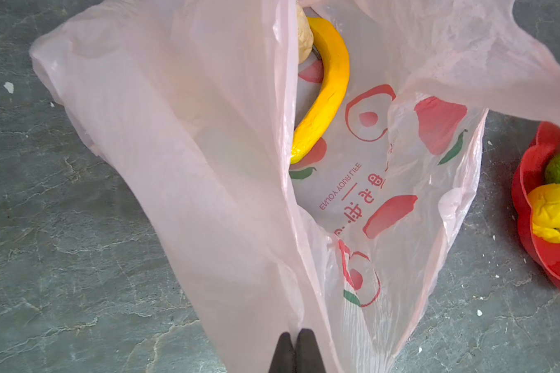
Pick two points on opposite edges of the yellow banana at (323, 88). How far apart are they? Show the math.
Real size ≈ 13.9 cm
Opposite edges: (317, 141), (331, 24)
Apparent size = √((331 − 317)² + (141 − 24)²) = 118 px
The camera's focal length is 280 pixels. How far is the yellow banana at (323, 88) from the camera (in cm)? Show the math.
Distance from the camera = focal length × real size ÷ apparent size = 280 × 13.9 ÷ 118 = 33.0 cm
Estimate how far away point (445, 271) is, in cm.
34.1
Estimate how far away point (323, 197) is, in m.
0.306
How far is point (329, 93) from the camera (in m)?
0.311
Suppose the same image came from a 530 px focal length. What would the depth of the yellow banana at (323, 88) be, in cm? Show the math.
Distance from the camera = focal length × real size ÷ apparent size = 530 × 13.9 ÷ 118 = 62.4 cm
